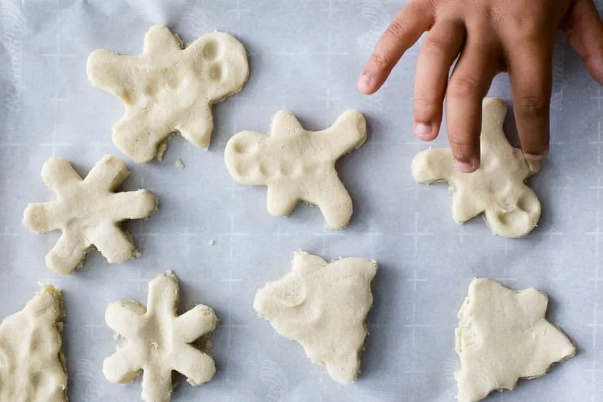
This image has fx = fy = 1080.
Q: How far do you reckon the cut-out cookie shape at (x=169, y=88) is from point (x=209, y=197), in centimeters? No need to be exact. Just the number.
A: 5
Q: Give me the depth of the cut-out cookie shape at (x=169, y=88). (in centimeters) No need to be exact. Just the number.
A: 45
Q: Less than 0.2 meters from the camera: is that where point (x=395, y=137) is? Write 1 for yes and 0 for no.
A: 0
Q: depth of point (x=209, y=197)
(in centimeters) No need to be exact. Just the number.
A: 45
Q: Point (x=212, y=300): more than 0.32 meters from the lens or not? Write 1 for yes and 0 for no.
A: 1
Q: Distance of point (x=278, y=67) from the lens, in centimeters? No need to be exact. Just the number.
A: 45
